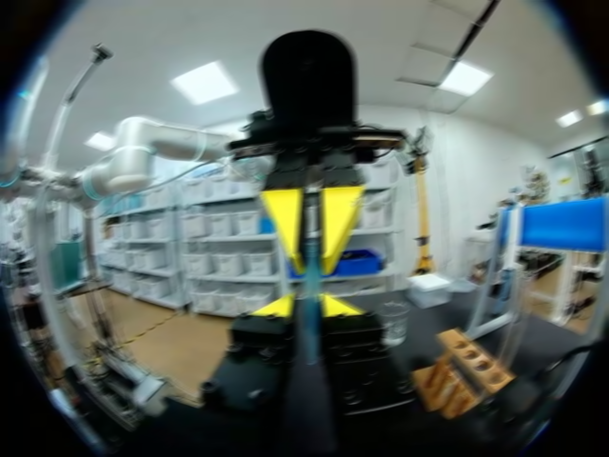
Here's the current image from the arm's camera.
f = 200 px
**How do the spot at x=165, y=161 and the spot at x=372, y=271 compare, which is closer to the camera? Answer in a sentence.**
In this photo, of the spot at x=165, y=161 and the spot at x=372, y=271, the one closer to the camera is the spot at x=372, y=271.

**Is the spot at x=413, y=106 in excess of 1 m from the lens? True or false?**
True.

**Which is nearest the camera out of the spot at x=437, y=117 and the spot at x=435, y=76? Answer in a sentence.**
From the camera's viewpoint, the closer of the spot at x=437, y=117 and the spot at x=435, y=76 is the spot at x=435, y=76.

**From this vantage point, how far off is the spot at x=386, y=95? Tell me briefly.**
The depth of the spot at x=386, y=95 is 2.07 m.

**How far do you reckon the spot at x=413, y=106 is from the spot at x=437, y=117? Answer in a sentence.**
The direct distance between the spot at x=413, y=106 and the spot at x=437, y=117 works out to 0.41 m.

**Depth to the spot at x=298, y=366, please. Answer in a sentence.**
The range from the camera to the spot at x=298, y=366 is 0.30 m.

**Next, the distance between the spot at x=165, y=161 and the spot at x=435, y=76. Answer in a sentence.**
From the spot at x=165, y=161 to the spot at x=435, y=76 it is 3.96 m.

